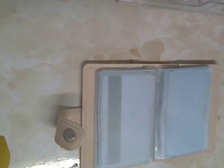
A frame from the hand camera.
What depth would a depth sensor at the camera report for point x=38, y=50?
7.9 inches
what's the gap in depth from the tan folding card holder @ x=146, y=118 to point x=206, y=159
1.9 inches
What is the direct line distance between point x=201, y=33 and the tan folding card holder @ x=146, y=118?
4.5 inches
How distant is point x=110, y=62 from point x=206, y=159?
6.7 inches
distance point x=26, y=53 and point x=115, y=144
4.6 inches
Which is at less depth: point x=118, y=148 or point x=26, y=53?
point x=26, y=53
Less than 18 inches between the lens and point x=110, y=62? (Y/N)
Y
